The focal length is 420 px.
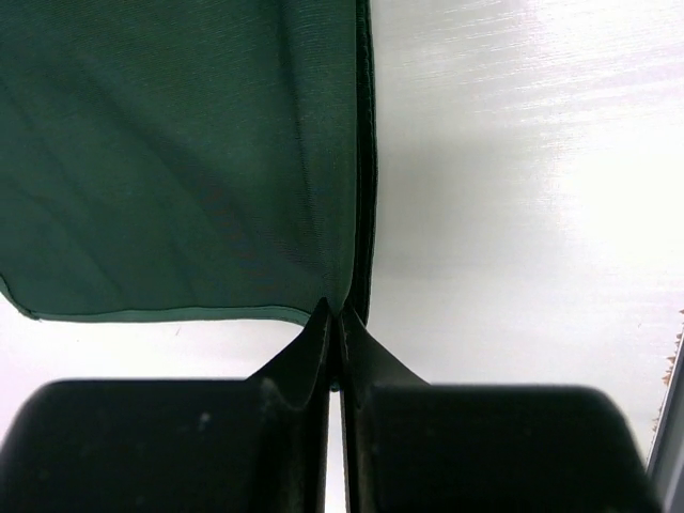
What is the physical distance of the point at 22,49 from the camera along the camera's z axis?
0.502 ft

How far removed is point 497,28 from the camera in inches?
4.62

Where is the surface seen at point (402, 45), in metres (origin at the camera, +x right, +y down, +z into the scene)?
(0.018, -0.064, 0.126)

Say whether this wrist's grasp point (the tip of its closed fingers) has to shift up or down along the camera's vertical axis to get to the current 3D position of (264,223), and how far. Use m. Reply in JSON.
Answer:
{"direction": "up", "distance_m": 0.032}

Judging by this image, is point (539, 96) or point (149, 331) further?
point (149, 331)

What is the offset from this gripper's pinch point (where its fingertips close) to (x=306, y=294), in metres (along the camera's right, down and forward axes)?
(-0.012, -0.003, 0.030)

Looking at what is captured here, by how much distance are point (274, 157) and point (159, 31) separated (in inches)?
2.18

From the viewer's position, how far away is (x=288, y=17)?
0.413 ft

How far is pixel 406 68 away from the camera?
0.129 m

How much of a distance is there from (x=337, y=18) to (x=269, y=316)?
0.125m

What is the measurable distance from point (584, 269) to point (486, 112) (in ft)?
0.213

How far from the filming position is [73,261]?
20.8 centimetres

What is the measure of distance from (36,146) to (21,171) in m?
0.018

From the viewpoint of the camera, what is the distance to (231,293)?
19.2cm

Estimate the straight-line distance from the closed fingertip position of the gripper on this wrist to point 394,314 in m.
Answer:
0.037

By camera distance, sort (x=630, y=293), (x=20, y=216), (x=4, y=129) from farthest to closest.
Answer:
1. (x=20, y=216)
2. (x=4, y=129)
3. (x=630, y=293)

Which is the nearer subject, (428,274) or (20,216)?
(428,274)

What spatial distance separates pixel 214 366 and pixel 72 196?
107mm

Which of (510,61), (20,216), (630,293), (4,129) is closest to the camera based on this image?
(510,61)

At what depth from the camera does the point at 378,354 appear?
9.5 cm

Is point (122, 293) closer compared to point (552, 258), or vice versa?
point (552, 258)

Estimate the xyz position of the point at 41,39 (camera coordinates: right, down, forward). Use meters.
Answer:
(-0.109, -0.079, 0.149)

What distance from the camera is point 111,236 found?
0.192 m

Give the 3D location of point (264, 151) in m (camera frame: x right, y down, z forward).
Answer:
(-0.028, -0.039, 0.152)

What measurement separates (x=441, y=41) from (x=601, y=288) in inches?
3.92

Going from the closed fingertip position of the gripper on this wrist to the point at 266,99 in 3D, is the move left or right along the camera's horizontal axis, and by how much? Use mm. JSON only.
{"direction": "left", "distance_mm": 23}

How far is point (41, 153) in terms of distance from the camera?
0.176 meters
